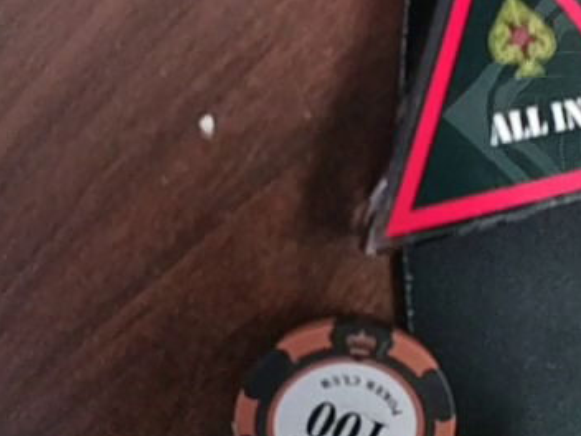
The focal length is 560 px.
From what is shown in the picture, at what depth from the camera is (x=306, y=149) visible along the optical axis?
0.320 ft

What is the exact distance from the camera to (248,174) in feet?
0.320

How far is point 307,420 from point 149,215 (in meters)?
0.046

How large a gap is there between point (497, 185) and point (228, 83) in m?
0.049

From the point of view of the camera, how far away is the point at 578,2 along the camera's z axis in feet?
0.275

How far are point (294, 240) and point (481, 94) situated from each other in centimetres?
4.1

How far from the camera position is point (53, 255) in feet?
0.321

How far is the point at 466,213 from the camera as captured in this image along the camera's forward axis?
0.087m

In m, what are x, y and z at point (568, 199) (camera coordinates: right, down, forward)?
(0.048, -0.003, 0.088)

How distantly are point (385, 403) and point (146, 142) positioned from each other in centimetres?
6.3

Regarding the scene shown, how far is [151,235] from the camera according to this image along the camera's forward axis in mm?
98

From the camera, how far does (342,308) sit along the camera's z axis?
10.0 cm

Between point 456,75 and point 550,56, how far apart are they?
18mm

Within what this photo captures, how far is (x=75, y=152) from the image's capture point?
96mm

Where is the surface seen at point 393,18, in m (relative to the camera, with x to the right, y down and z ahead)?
(0.018, -0.036, 0.096)

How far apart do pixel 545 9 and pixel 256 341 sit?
3.08 inches

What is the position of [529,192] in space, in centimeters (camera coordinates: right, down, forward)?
(4.0, -0.4, 8.7)

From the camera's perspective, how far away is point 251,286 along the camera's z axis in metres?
0.099
